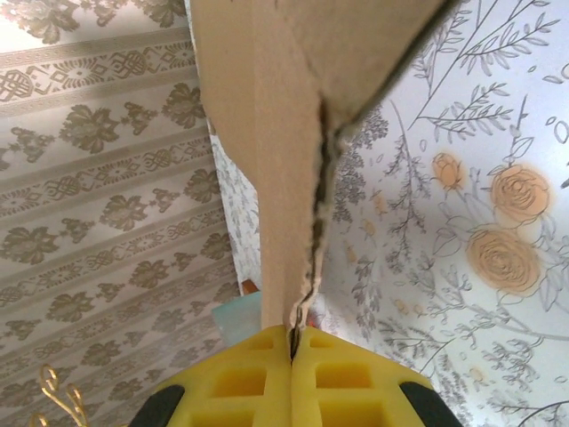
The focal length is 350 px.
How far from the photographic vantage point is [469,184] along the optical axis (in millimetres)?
186

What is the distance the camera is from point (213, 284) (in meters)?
0.737

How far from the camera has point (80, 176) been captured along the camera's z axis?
488 mm

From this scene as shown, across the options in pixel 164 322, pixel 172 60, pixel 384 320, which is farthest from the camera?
pixel 164 322

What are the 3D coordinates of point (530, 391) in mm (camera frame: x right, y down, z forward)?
(142, 104, 200)

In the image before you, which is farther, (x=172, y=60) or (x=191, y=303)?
(x=191, y=303)

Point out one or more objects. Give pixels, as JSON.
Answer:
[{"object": "cardboard", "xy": [276, 134]}]

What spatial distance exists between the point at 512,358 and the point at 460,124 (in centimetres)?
14.1

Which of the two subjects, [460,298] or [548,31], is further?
[460,298]

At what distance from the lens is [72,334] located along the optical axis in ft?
2.001

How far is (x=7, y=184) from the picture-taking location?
1.464ft

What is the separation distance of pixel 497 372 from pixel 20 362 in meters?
0.706

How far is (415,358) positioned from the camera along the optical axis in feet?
0.942

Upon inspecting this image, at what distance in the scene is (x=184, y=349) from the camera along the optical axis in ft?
2.590

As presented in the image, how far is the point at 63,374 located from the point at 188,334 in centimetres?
24.0

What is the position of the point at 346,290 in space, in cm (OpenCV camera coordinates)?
(5.9, 7.7, 34.7)

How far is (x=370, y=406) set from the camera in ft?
0.200

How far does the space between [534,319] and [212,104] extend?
16.46 inches
